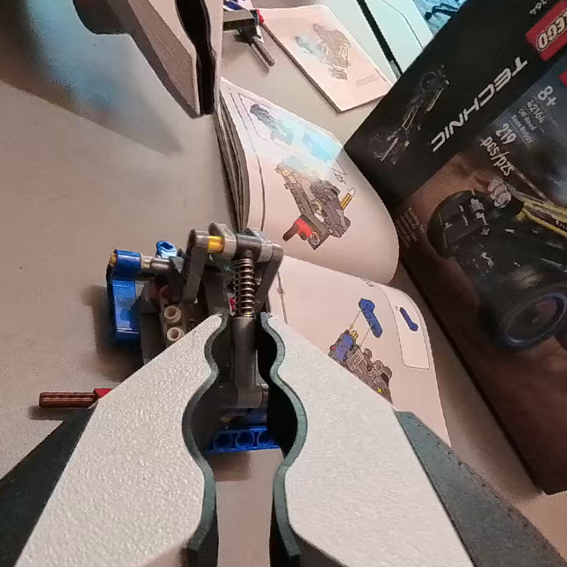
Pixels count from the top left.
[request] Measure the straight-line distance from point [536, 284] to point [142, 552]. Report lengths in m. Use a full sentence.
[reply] Going straight from point [536, 284] to point [142, 552] covers 0.261m.
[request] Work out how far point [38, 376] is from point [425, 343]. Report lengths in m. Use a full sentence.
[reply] Measured point to point, point [38, 376] and point [425, 343] are 0.193m apart.
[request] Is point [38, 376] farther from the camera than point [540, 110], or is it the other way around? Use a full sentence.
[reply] Of the two, point [38, 376] and point [540, 110], the farther is point [540, 110].
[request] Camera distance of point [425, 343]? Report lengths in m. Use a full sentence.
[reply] In camera coordinates, point [425, 343] has a depth of 0.263m.
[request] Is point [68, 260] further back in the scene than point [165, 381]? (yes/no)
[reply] yes
